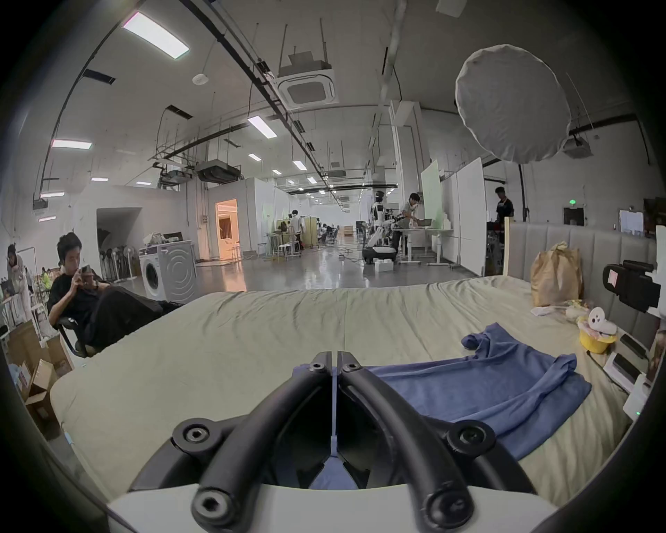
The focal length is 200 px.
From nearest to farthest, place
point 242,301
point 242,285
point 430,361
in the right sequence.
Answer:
point 430,361
point 242,301
point 242,285

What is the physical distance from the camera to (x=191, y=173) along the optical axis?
5502mm

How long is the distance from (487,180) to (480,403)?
31.254ft

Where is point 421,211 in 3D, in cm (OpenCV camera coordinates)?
(248.6, -155.7, 504.5)

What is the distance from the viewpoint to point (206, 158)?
17.563 feet

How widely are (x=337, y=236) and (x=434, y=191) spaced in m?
3.979

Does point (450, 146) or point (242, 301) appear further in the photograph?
point (450, 146)

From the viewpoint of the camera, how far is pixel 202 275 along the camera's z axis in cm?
443.6

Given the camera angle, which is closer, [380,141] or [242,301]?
[242,301]

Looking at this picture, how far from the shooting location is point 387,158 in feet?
20.788

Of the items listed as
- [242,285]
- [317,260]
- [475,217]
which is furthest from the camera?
[317,260]

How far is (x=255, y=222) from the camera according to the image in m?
6.478

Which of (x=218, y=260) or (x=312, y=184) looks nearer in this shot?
(x=218, y=260)

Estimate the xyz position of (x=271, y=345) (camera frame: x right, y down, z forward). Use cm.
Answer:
(-18.3, 23.2, 54.0)

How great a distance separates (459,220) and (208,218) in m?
7.937

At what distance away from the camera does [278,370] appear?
0.428 m

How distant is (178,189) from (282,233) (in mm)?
4651

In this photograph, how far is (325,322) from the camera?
68.4 cm

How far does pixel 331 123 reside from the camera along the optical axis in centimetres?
563.3

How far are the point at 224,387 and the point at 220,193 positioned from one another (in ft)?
25.800

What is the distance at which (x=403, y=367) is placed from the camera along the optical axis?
1.332ft

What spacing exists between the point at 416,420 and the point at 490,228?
4210 mm

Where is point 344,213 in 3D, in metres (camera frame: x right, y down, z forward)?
(0.426, -1.980, 7.131)
